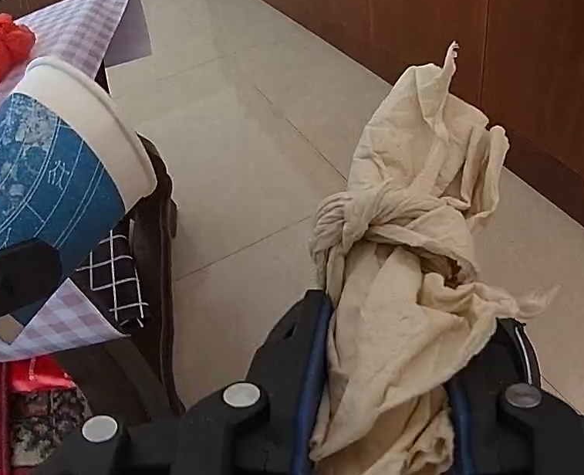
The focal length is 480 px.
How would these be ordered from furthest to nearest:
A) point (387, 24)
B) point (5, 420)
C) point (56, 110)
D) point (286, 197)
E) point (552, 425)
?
point (387, 24) → point (286, 197) → point (5, 420) → point (56, 110) → point (552, 425)

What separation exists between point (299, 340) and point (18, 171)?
0.343 feet

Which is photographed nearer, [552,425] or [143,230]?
[552,425]

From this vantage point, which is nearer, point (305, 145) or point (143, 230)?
point (143, 230)

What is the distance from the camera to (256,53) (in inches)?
54.05

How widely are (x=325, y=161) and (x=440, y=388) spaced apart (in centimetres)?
90.5

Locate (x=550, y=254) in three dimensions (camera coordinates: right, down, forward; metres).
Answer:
(0.431, 0.037, 0.714)

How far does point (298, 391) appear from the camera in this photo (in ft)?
0.28

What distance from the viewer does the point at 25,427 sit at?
546mm

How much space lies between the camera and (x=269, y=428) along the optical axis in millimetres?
79

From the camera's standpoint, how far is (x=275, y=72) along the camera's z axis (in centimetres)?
127.4

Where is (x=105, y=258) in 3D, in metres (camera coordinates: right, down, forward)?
(-0.295, 0.038, 0.706)

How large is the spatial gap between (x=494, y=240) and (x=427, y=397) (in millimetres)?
744

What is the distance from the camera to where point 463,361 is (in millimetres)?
86

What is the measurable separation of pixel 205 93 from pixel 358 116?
452 mm

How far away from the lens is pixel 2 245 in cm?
13.0

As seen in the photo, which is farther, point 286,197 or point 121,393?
point 286,197

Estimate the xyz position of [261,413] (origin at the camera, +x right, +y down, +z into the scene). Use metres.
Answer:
(-0.006, 0.031, 0.080)

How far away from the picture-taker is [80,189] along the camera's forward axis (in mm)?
147

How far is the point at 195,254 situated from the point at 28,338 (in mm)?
520

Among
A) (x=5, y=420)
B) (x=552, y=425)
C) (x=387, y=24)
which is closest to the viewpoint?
(x=552, y=425)

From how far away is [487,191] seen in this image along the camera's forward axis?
5.35 inches

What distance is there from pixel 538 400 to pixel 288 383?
47 mm
